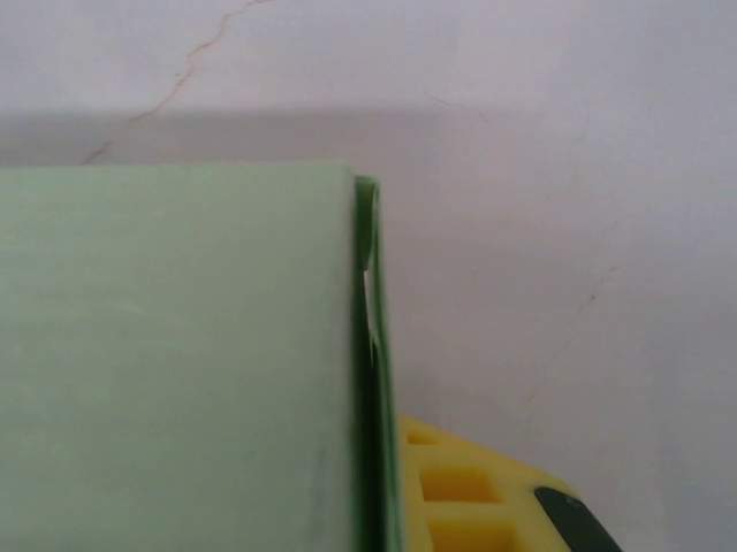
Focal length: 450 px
Report the depth value at pixel (235, 248). [cm]
15.2 cm.
How far is pixel (235, 248) to pixel (40, 283) (cm)?
6.6 cm.
Pixel (60, 113) is how far from the camera (cm)?
17.2 cm.
i need the depth for pixel (470, 527)
[cm]
5.8 cm.
Pixel (354, 140) — depth (cm)?
16.2 cm.
In three-dimensional space, how far apart are pixel (470, 527) and pixel (704, 223) (cm)?
14.2 cm.
What distance separates pixel (40, 283) from the camera (cm)?
15.0 cm.
